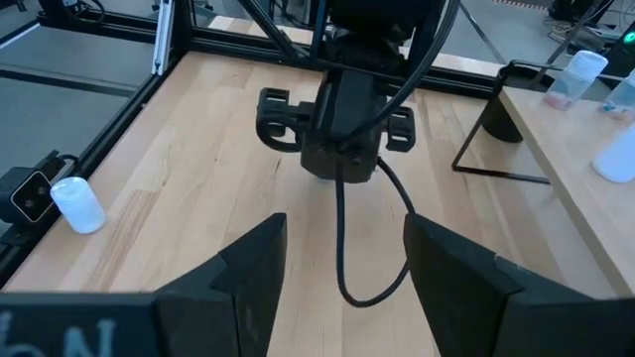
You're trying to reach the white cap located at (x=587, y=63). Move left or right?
right
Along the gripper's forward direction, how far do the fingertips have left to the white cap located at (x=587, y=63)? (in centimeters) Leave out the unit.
29
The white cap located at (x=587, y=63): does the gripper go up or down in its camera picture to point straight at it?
up
